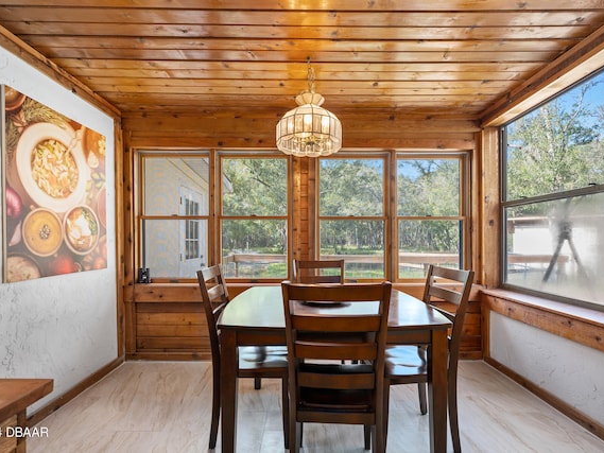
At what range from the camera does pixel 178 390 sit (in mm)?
2679

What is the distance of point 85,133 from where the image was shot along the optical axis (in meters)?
2.77

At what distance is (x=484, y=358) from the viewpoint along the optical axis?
129 inches

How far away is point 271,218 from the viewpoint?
11.5ft

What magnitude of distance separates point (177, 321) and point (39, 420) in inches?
49.6

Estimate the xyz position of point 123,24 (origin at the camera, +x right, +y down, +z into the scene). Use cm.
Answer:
(-106, -120, 199)

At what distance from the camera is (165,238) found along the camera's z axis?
348 centimetres

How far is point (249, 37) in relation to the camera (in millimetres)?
2120

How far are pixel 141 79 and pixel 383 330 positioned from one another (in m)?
2.61

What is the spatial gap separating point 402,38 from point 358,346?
1899 mm

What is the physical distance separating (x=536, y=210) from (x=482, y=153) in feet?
2.61

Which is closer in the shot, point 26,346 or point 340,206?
point 26,346

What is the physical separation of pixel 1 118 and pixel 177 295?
1.94m

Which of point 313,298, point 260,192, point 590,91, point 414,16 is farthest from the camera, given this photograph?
point 260,192

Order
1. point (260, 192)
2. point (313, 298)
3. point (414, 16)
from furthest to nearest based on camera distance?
point (260, 192) → point (414, 16) → point (313, 298)

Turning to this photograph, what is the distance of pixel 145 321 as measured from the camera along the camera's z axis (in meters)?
3.35

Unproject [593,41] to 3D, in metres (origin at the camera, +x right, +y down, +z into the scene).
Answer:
(1.84, -1.16, 2.09)

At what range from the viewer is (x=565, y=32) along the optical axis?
2075 mm

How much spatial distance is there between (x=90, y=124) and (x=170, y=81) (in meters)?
0.81

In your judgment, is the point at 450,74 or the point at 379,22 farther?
the point at 450,74

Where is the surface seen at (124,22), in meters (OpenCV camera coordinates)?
(-1.05, -1.20, 1.97)

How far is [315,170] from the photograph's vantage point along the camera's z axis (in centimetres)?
346

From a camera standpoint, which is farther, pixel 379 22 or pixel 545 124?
pixel 545 124
